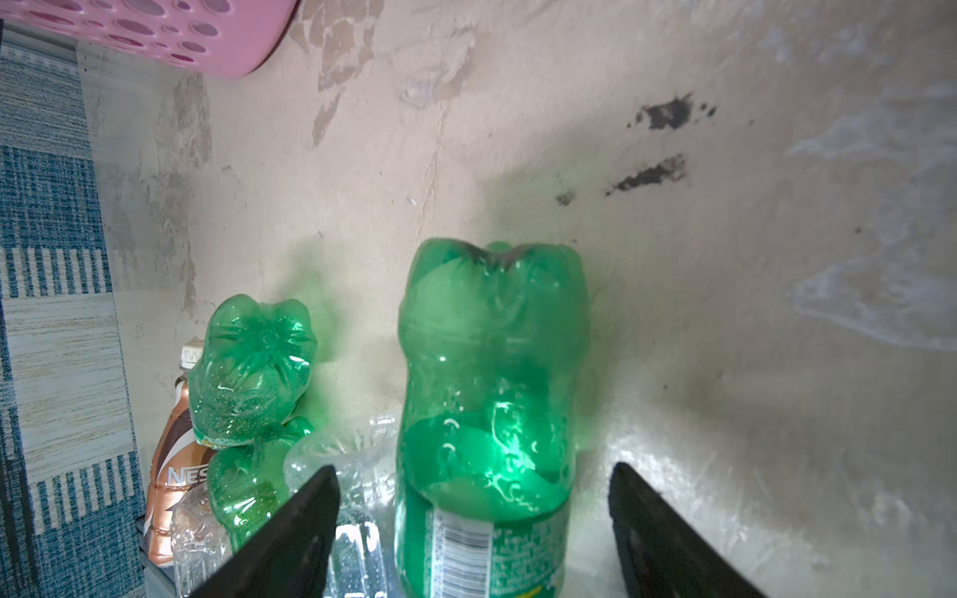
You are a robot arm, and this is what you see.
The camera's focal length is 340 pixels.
Straight-line range from the fingertips to the pink bin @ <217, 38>: 26.3 cm.
Compared with the fingertips, the green bottle @ <250, 372> sits off to the side by 10.8 cm to the left.
The approach depth from the fingertips to the green bottle @ <250, 372> is about 7.2 cm.
